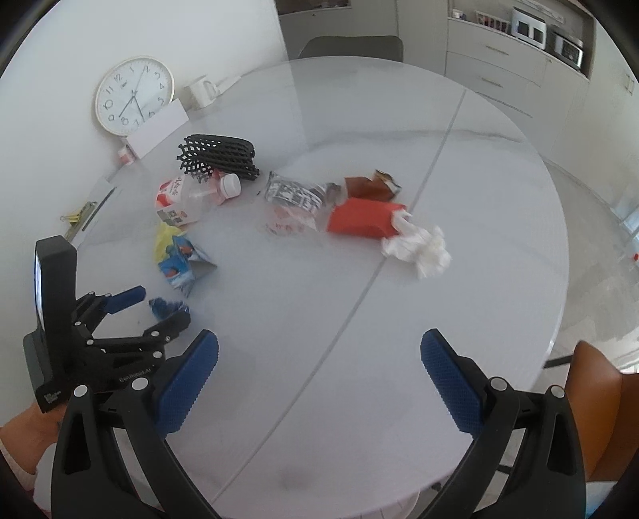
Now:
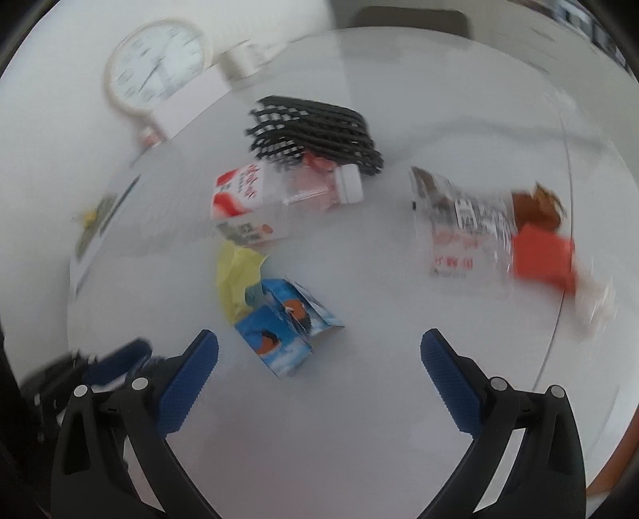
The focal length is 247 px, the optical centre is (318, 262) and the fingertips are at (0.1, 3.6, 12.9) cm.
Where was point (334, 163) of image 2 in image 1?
[226, 174]
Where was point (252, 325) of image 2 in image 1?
[167, 264]
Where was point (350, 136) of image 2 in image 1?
[235, 156]
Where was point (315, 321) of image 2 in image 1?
[194, 256]
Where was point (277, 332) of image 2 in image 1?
[179, 268]
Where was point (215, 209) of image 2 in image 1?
[157, 203]
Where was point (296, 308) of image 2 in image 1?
[186, 249]
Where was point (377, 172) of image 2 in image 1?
[255, 177]
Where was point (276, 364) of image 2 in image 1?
[175, 282]
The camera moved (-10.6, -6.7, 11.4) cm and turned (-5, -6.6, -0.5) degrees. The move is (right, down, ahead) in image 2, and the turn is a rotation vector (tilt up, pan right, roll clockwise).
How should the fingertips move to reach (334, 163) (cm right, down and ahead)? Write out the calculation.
Same point in image 1: (226, 174)
Lens distortion: too large to triangulate
Depth ≈ 20.2 cm
Right of the camera ≈ 1.4 cm
Down from the camera ≈ -8.7 cm
From the fingertips = (right, down, depth) - fingertips = (1.4, -8.7, 20.2) - (0.1, 3.6, 12.9) = (1.3, -12.3, 7.3) cm
Would closing now pinch that exact spot? no
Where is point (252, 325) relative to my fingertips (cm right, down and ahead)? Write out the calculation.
Same point in image 1: (167, 264)
Lens distortion: large, but it mostly cancels out here
Corrected for the turn = (167, 264) rotated by (5, 6.6, 0.5) degrees = (203, 242)
Disparity in y = 242 - 325 = -83 px
Pixels from centre = 242 - 262 = -20 px
Depth = (focal length * move down - pixels from centre * move ahead) / disparity = (247 * (-6.7) - (-20) * 11.4) / (-83) = (-1654.9 - (-228)) / (-83) = -1426.9 / (-83) = 17.2 cm
Right of the camera ≈ -4.8 cm
Down from the camera ≈ 4.5 cm
From the fingertips = (right, down, depth) - fingertips = (-4.8, 4.5, 17.2) - (0.1, 3.6, 12.9) = (-4.9, 0.9, 4.3) cm
Would closing now pinch that exact spot? no
